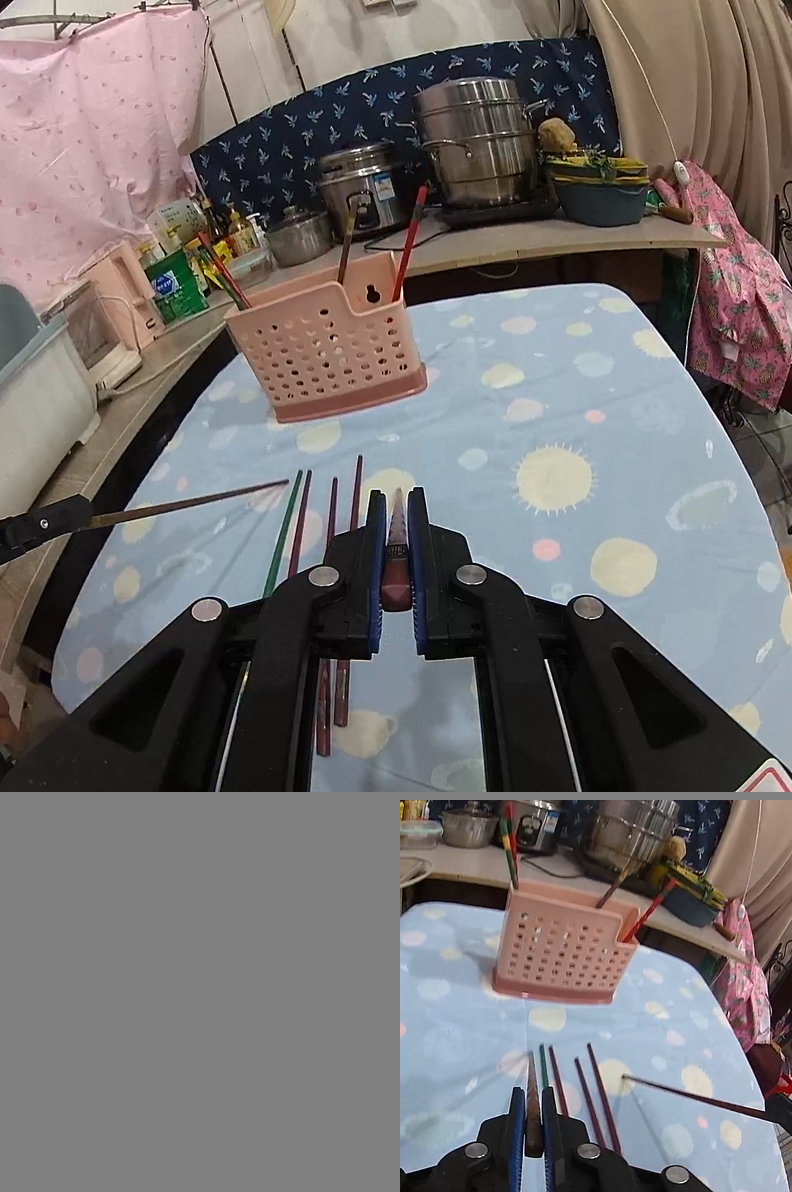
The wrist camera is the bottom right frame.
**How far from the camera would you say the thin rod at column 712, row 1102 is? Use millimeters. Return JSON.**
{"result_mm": 374}

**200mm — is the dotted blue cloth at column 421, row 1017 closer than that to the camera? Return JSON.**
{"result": false}

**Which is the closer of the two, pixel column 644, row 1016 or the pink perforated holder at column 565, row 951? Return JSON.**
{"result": "pink perforated holder at column 565, row 951"}

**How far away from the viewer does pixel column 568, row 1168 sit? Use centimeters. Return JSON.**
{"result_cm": 6.7}

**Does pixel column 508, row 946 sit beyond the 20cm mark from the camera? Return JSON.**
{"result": true}

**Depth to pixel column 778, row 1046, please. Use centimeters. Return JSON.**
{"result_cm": 126.3}

